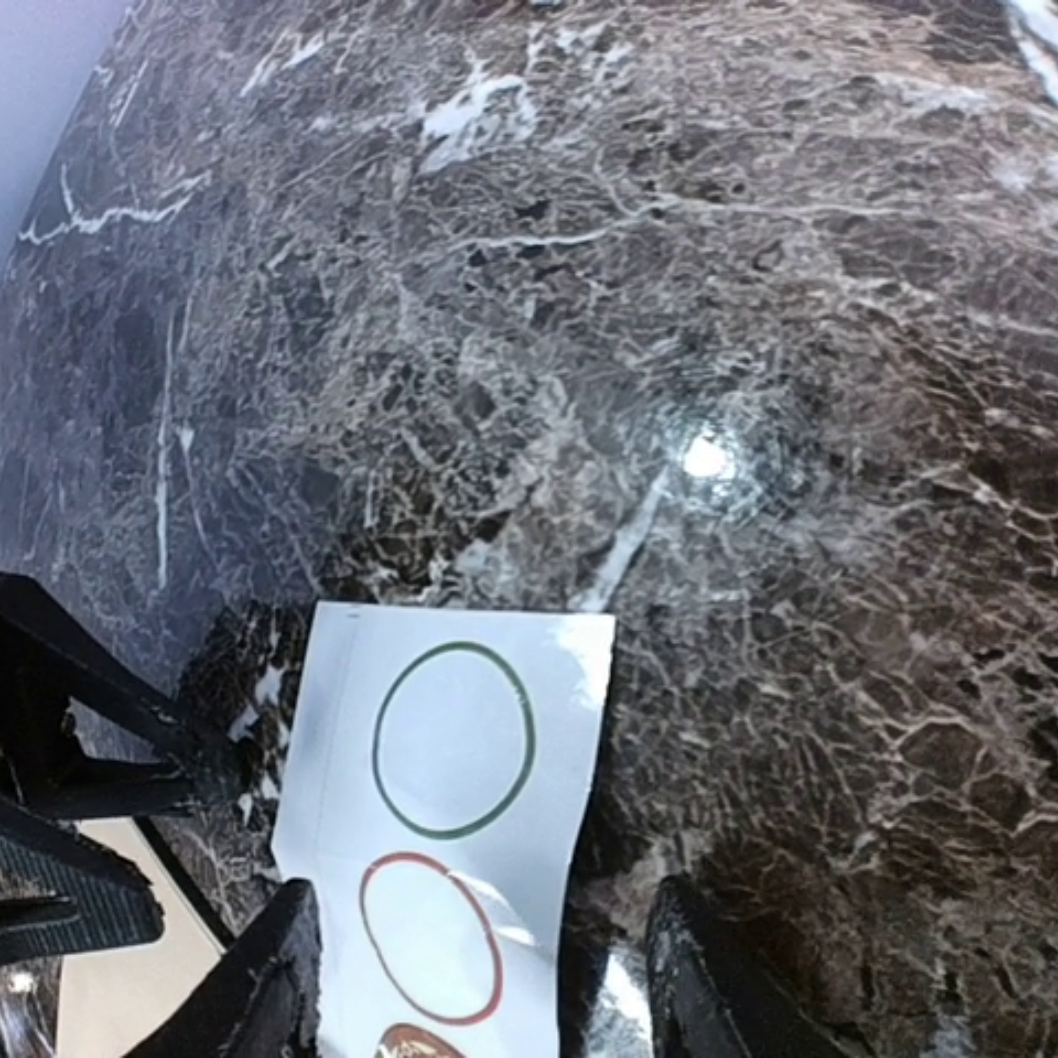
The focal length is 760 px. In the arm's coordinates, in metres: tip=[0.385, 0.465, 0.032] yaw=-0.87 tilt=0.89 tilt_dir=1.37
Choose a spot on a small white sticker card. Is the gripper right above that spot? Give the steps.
Small white sticker card: pixel (446, 732)
Going straight down, the gripper lands at: (525, 898)
Gap right in the image ~ -0.018 m
Gap up in the image ~ 0.024 m
Image right, in the arm's axes = (cos(yaw), sin(yaw)) = (cos(-0.87), sin(-0.87)) = (0.645, -0.764)
Image up, in the arm's axes = (-sin(yaw), cos(yaw)) = (0.764, 0.645)
Move = gap right * image right + gap up * image up = -0.018 * (0.645, -0.764) + 0.024 * (0.764, 0.645) = (0.007, 0.029) m
New position = tip + move = (0.385, 0.465) + (0.007, 0.029) = (0.392, 0.494) m
Length of the move = sqrt(0.007**2 + 0.029**2) = 0.030 m
Lined up (within 0.02 m)? 0.030 >= 0.02, so no
